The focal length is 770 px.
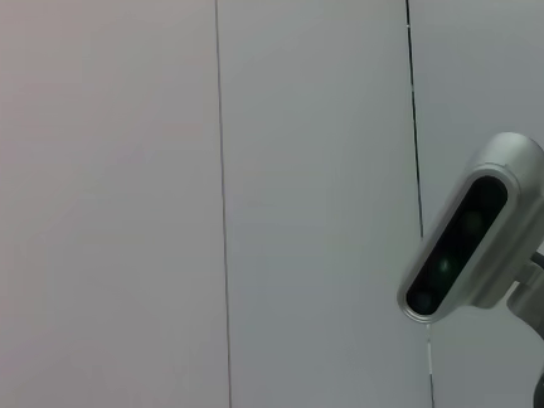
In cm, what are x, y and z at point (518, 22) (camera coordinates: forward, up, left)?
(90.4, 21.5, -29.1)

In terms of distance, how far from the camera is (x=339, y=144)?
0.805 meters

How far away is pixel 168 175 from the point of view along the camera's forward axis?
58.1 centimetres

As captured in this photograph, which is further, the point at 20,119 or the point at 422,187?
the point at 422,187

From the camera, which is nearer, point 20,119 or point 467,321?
point 20,119

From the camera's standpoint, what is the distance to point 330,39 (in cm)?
81.0

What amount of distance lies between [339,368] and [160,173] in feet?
1.007

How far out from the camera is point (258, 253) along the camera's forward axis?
0.667 metres

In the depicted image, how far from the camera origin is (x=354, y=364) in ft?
2.593

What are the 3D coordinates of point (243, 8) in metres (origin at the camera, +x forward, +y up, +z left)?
(0.685, 0.172, 0.024)

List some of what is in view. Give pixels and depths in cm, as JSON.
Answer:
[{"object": "pale panelled wall", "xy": [111, 226], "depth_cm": 52.9}]

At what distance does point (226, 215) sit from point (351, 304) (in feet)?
0.737

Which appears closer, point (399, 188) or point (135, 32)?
point (135, 32)

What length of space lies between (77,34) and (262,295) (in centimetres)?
26.8

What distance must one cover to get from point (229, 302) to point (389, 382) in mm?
305

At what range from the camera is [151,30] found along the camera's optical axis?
0.584m

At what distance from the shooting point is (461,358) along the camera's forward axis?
36.67 inches

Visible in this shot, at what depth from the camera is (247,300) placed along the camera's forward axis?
649 mm
